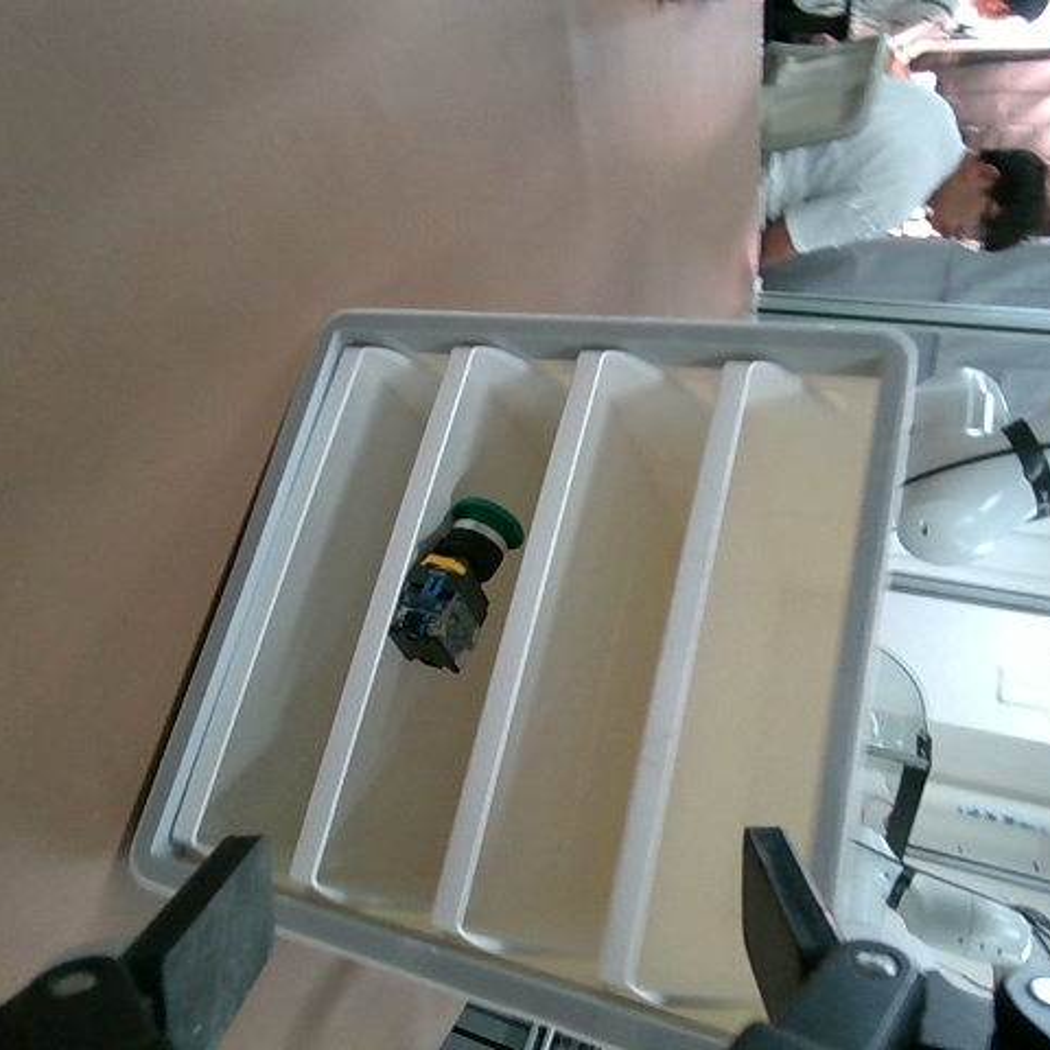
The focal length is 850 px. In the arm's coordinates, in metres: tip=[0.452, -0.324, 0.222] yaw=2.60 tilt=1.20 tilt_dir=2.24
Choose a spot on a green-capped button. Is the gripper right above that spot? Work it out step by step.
Green-capped button: pixel (453, 582)
Going straight down, the gripper lands: left of the image
Error right in the image ≈ 0.181 m
Error up in the image ≈ -0.050 m
Image right, in the arm's axes = (cos(yaw), sin(yaw)) = (cos(2.60), sin(2.60)) = (-0.857, 0.516)
Image up, in the arm's axes = (-sin(yaw), cos(yaw)) = (-0.516, -0.857)
Move = error right · image right + error up · image up = 0.181 · (-0.857, 0.516) + (-0.050) · (-0.516, -0.857) = (-0.129, 0.136) m
Goal = tip + move = (0.452, -0.324) + (-0.129, 0.136) = (0.323, -0.188) m
Length of the move = √((-0.129)² + 0.136²) = 0.187 m
Lined up (within 0.02 m)? 0.187 ≥ 0.02, so no
